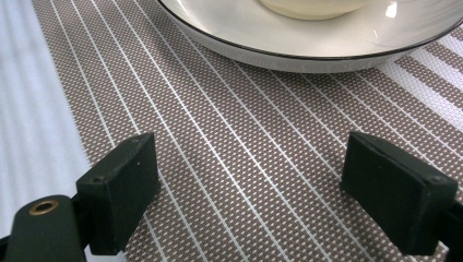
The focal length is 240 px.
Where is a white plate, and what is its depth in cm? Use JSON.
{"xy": [351, 42], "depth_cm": 13.1}
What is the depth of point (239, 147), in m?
0.110
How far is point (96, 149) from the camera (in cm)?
11.2
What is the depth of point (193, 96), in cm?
12.6
